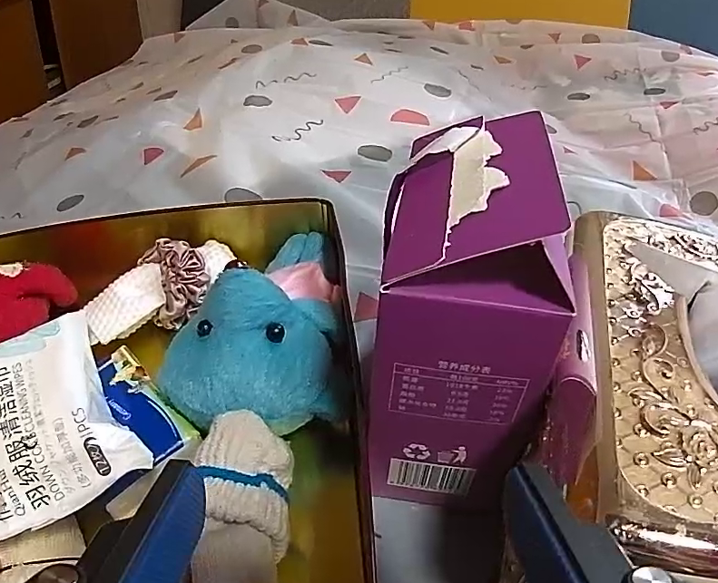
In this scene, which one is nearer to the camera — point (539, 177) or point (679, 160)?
point (539, 177)

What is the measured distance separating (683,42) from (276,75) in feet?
2.218

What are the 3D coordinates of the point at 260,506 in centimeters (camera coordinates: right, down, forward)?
(-3.4, 7.4, 18.1)

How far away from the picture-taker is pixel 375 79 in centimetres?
58.4

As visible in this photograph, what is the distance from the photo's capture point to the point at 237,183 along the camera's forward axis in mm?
433

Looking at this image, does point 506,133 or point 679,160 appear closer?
point 506,133

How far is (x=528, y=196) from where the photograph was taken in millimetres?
161

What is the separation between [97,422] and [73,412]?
11 millimetres

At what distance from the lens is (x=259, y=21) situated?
0.972 metres

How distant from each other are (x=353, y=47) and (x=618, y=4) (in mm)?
490

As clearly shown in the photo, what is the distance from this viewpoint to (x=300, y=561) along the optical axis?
0.668ft

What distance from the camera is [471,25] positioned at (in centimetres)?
86.5

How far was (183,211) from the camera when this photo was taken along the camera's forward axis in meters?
0.327

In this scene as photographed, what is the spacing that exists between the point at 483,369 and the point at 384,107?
43.1 centimetres

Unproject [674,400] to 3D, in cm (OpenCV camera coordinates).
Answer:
(9.4, 3.1, 14.4)

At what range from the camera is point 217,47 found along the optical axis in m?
0.834

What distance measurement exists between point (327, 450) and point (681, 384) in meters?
0.155

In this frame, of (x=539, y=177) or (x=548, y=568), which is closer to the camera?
(x=548, y=568)

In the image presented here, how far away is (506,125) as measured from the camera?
0.679ft

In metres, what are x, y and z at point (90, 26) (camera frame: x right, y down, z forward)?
(-0.693, -0.698, 1.214)

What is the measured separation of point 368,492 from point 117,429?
10.2 centimetres

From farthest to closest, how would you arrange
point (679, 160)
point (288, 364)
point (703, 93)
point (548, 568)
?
point (703, 93) > point (679, 160) > point (288, 364) > point (548, 568)

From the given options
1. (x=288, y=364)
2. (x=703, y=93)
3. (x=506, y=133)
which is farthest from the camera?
(x=703, y=93)
